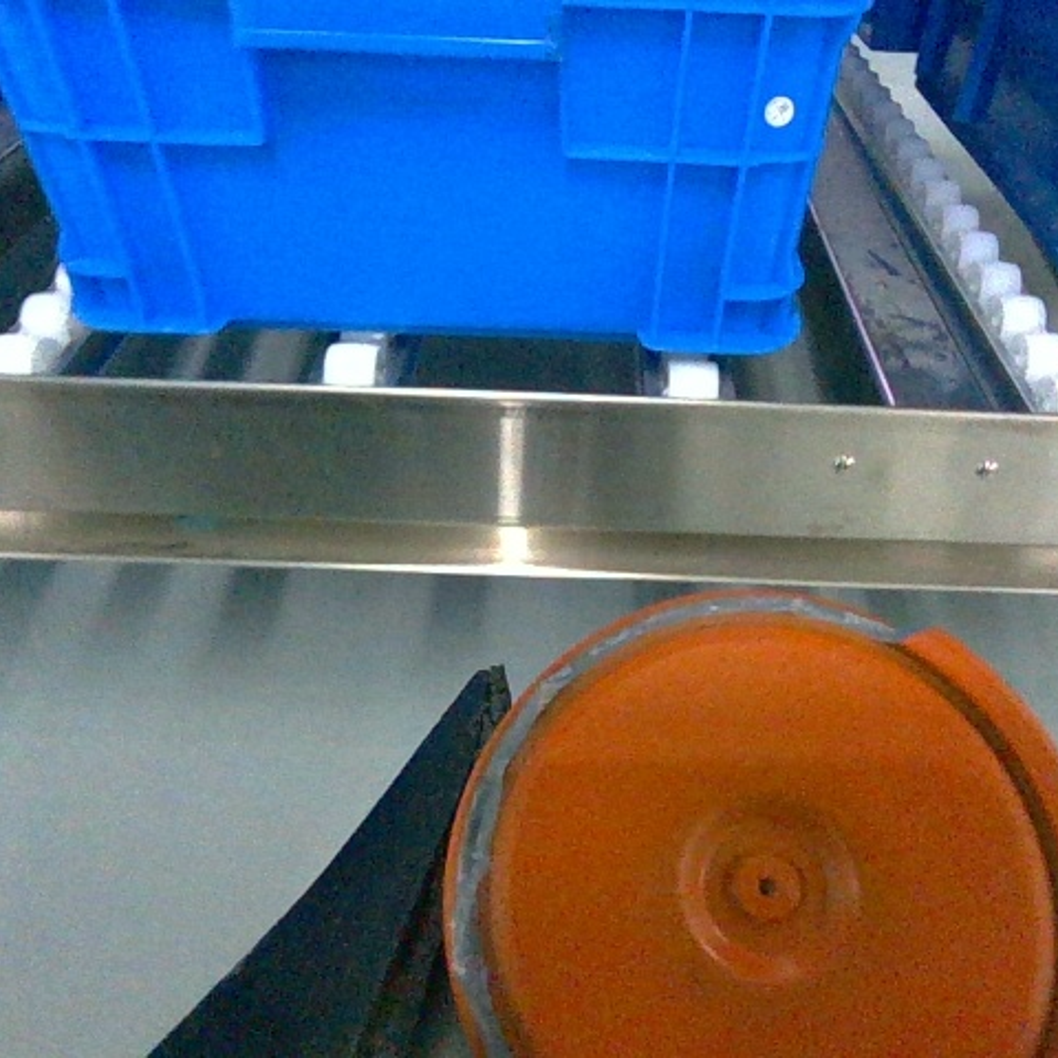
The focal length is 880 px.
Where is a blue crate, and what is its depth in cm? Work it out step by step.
Pixel: (446, 166)
Opposite edges: (40, 176), (810, 176)
Span in the image = 810 - 40 = 770 px
Real span ~ 28.6 cm
Depth = focal length * real span / span in the image = 880 * 28.6 / 770 = 32.7 cm
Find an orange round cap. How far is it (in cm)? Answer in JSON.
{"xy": [765, 825], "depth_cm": 6.4}
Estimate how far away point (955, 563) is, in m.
0.364
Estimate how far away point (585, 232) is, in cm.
33.6
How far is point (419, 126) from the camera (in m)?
0.308
